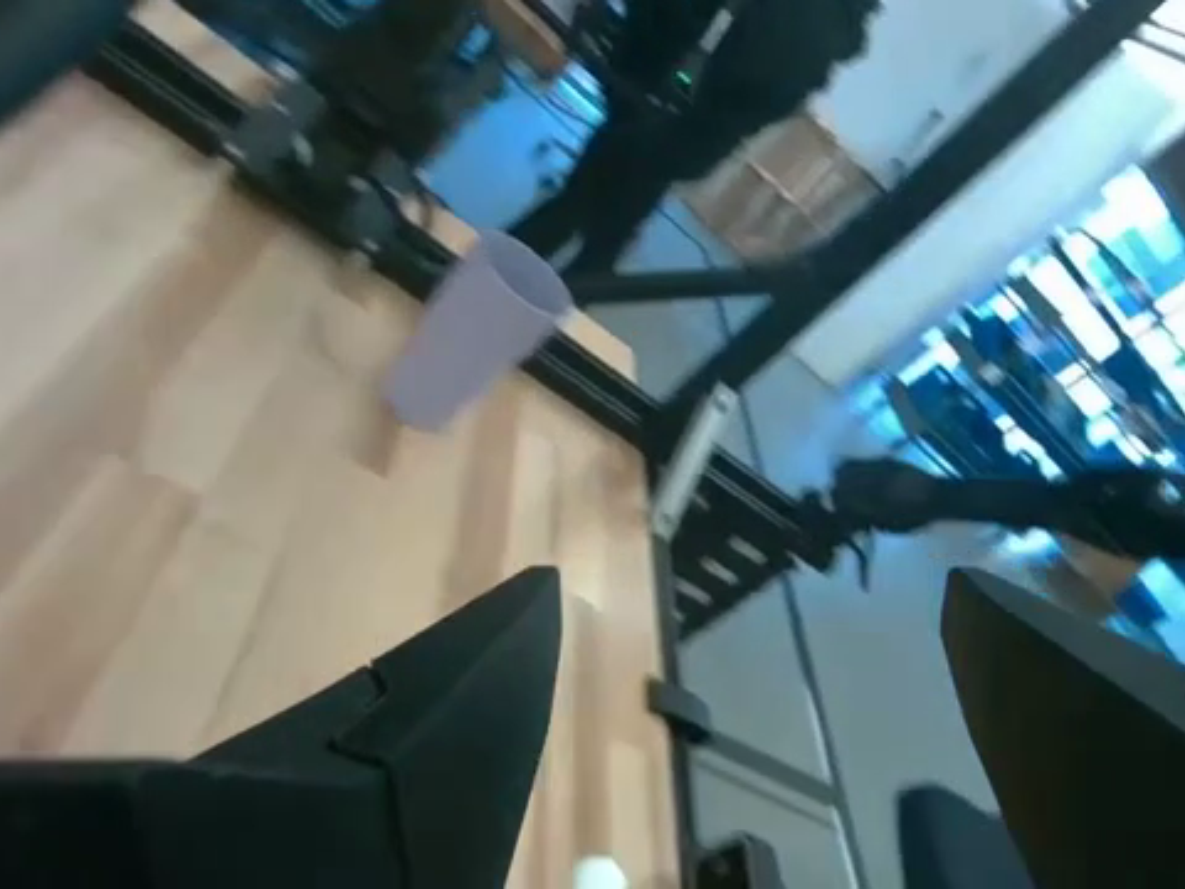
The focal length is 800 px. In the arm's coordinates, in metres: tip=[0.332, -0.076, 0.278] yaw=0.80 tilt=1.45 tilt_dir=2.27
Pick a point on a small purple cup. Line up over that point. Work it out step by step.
Small purple cup: at (470, 327)
Going straight down, the gripper lands: below the image
Gap right in the image ≈ -0.042 m
Gap up in the image ≈ 0.399 m
Image right, in the arm's axes = (cos(yaw), sin(yaw)) = (cos(0.80), sin(0.80)) = (0.697, 0.717)
Image up, in the arm's axes = (-sin(yaw), cos(yaw)) = (-0.717, 0.697)
Move = gap right × image right + gap up × image up = -0.042 × (0.697, 0.717) + 0.399 × (-0.717, 0.697) = (-0.315, 0.248) m
Target = tip + move = (0.332, -0.076) + (-0.315, 0.248) = (0.017, 0.172) m
Length of the move = √((-0.315)² + 0.248²) = 0.401 m
Lined up to begin with (within 0.02 m)? 0.401 ≥ 0.02, so no
